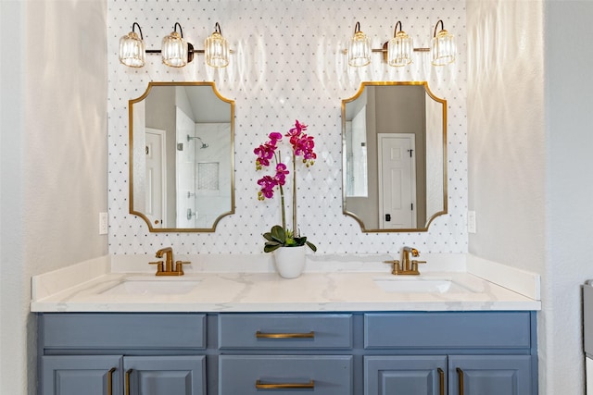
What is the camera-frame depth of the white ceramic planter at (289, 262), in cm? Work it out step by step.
Edges: (273, 258), (306, 258)
Actual size parallel to the image plane: about 16.0 cm
Apparent size = 306 - 273 = 33 px
Focal length: about 390 px
Depth = focal length * actual size / apparent size = 390 * 16.0 / 33 = 189.1 cm
